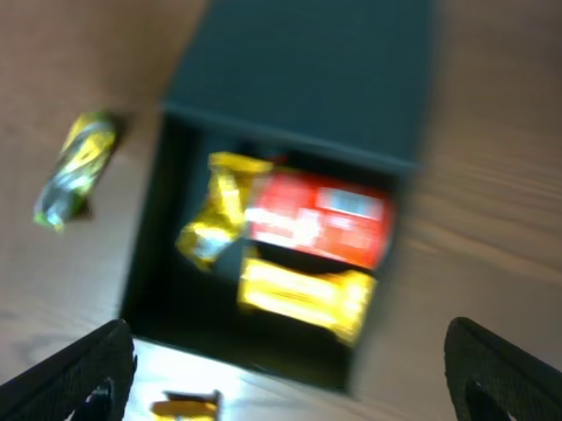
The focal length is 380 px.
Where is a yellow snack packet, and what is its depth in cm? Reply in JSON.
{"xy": [324, 299], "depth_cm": 32.5}
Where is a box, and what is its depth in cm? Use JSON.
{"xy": [301, 83], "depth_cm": 29.6}
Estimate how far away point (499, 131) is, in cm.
34.4
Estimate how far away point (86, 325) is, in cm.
38.3
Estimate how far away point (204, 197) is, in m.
0.364
